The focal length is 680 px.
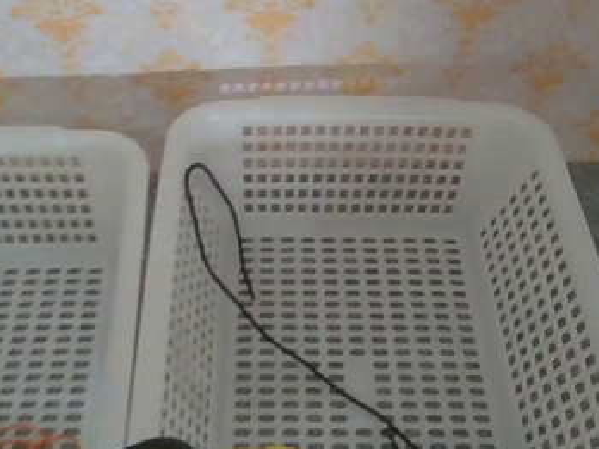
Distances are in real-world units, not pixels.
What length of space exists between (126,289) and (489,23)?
0.31 meters

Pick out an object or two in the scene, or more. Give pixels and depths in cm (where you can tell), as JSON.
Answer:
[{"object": "black cable", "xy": [148, 446]}, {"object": "white basket", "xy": [364, 117], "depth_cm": 47.4}]

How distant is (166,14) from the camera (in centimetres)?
45.1

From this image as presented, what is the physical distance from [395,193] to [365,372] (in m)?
0.14

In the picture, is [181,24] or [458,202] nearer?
[181,24]

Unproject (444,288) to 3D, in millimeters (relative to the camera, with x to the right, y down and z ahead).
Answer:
(108, 47, 506)

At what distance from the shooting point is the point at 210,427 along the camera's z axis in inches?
16.74

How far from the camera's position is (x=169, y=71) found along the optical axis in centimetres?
48.9

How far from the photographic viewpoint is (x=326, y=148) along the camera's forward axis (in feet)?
1.61

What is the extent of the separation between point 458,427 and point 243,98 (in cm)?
28.2

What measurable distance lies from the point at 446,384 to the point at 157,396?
8.23 inches

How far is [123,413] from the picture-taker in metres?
0.34

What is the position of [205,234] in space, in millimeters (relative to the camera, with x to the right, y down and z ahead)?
(-67, 7, 474)

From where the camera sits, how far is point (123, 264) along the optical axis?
1.278 ft

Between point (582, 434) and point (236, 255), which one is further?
point (236, 255)

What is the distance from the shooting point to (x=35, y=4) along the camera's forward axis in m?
0.43

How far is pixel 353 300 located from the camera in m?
0.50

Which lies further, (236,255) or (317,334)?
(236,255)
